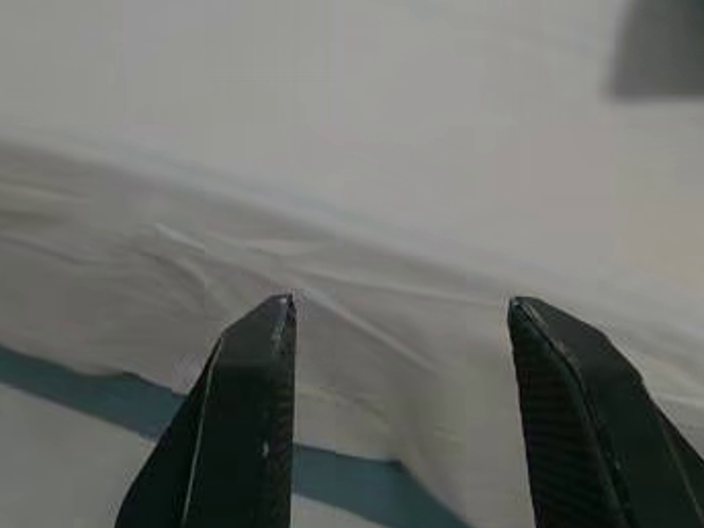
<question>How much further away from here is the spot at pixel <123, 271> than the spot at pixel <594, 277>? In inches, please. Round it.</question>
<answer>3</answer>
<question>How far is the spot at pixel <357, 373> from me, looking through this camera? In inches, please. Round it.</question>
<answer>17</answer>
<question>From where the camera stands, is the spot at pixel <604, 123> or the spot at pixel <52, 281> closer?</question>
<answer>spot at pixel <604, 123></answer>
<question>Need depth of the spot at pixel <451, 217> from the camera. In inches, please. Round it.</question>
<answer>15</answer>
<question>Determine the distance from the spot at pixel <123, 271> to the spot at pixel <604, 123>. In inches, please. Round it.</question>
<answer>10</answer>
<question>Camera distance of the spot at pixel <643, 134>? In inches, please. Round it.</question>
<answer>16</answer>
